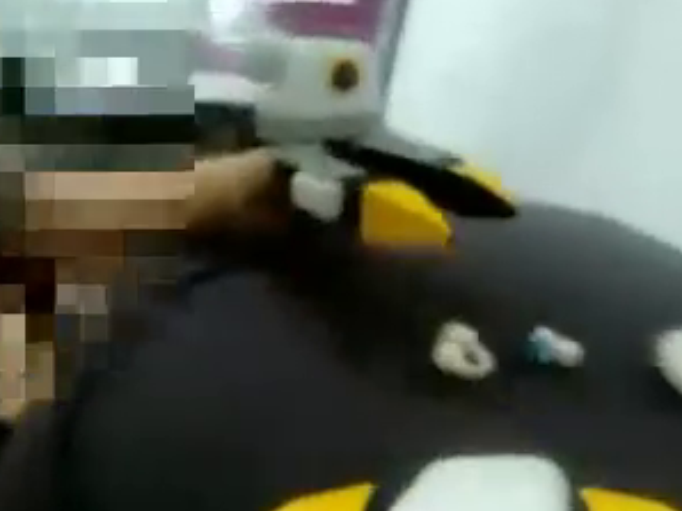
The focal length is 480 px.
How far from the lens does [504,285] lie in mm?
358

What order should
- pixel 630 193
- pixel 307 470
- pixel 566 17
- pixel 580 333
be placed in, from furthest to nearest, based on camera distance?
pixel 566 17 > pixel 630 193 > pixel 580 333 > pixel 307 470

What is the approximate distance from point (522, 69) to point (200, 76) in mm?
764

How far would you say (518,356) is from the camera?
0.808 feet

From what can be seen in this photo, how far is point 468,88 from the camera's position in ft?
4.57

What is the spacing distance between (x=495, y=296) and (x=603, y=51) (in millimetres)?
746

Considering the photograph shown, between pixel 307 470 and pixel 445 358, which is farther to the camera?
pixel 445 358

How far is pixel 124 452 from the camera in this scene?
5.95 inches

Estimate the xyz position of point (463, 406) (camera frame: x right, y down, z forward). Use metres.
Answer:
(0.051, 0.066, 0.198)

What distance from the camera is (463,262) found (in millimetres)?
405

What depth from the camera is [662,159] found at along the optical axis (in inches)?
25.62

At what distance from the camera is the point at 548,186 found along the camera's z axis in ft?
3.24

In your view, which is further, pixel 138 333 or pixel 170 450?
pixel 138 333

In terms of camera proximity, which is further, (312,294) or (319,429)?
(312,294)

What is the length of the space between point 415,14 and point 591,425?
6.887 ft

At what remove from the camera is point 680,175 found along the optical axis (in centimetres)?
61.2

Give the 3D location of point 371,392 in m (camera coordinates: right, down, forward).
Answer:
(0.012, 0.059, 0.205)

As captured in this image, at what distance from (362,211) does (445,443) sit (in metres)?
0.12

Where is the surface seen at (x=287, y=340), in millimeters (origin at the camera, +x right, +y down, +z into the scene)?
(-28, 42, 245)

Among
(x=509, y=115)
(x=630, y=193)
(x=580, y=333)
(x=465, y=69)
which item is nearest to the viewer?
(x=580, y=333)

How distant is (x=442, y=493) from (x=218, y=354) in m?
0.15

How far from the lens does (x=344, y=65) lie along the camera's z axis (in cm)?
29.6

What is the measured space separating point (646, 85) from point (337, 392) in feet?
2.59
